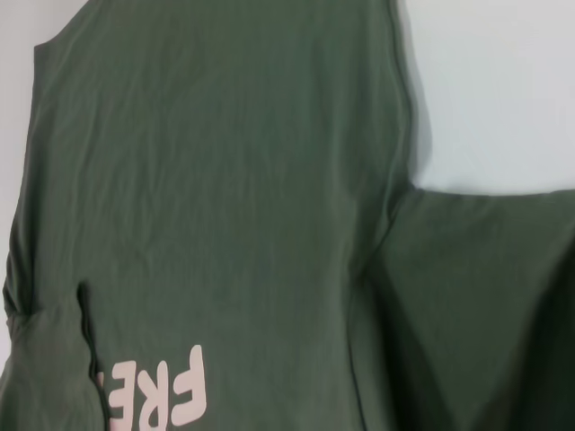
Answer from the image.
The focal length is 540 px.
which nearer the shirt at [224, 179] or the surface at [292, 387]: the surface at [292, 387]
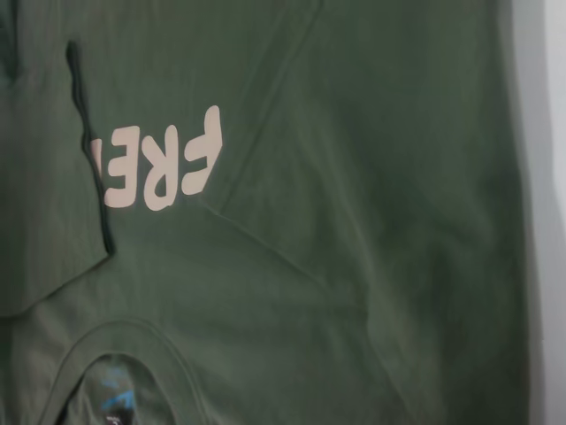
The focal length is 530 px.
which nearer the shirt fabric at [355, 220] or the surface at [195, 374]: the shirt fabric at [355, 220]
